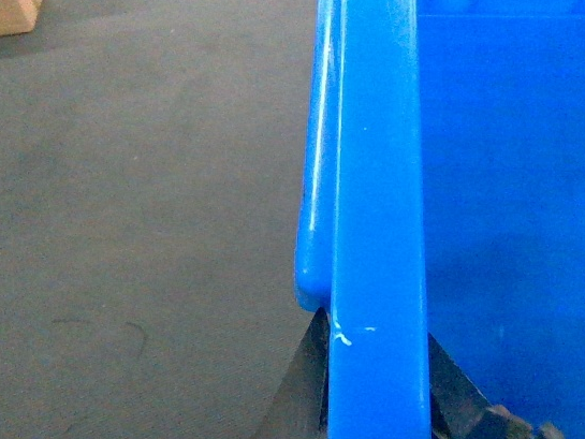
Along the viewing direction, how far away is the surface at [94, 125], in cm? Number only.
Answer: 64.3
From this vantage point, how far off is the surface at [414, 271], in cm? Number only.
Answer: 6.7
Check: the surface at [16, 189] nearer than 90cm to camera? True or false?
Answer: True.
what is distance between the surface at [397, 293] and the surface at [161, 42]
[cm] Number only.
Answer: 83.6
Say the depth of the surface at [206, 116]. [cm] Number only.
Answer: 63.6
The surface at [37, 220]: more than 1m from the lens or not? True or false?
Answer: False.
